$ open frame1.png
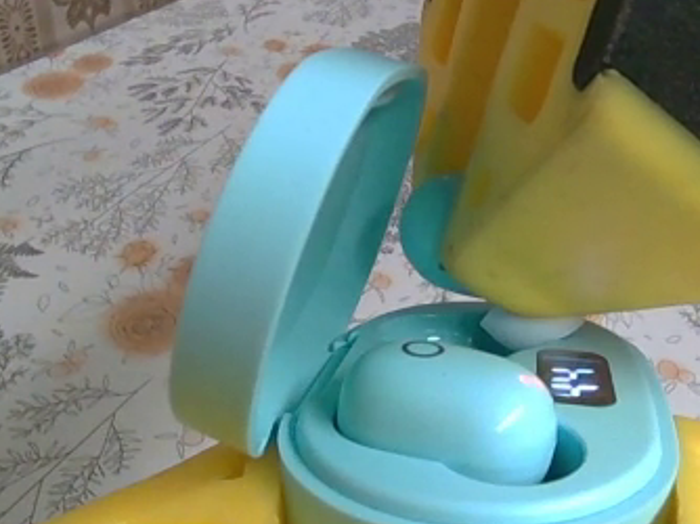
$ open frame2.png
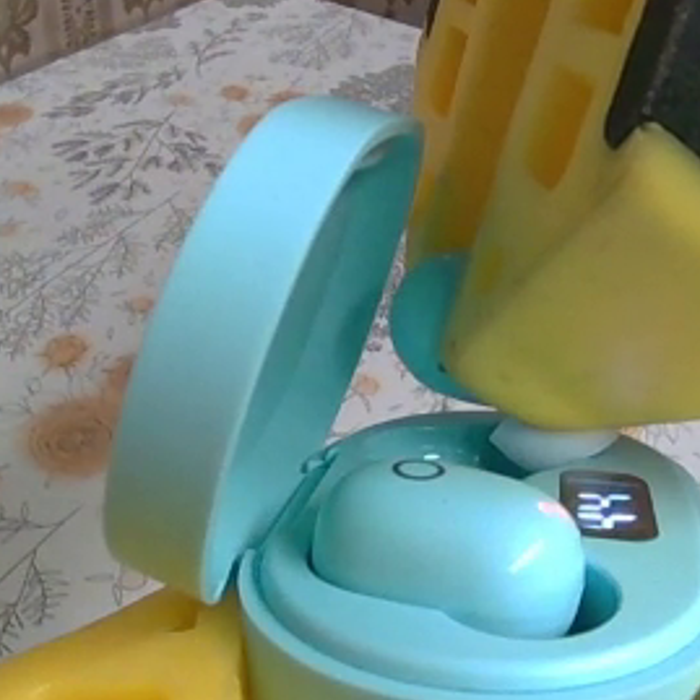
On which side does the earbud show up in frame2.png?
right

